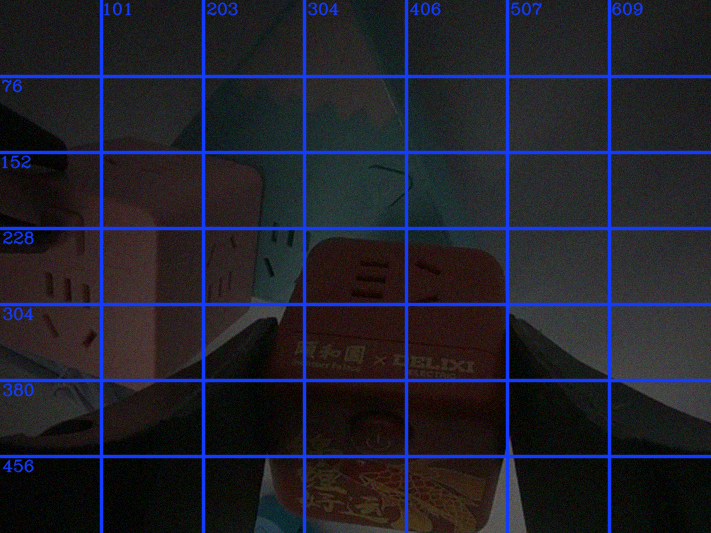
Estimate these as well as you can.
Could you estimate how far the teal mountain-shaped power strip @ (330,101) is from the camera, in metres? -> 0.190 m
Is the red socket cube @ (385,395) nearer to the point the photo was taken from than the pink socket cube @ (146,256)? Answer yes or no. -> Yes
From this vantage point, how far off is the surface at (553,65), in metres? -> 0.209 m
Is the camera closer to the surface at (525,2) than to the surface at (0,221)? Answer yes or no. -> No
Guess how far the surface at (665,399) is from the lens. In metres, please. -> 0.211 m
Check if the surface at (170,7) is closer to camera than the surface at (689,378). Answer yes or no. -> No
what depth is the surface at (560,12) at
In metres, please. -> 0.206 m
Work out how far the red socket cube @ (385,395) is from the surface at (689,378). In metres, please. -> 0.153 m
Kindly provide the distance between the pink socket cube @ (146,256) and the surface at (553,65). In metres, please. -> 0.162 m
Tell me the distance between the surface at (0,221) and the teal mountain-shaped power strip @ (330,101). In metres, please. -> 0.103 m
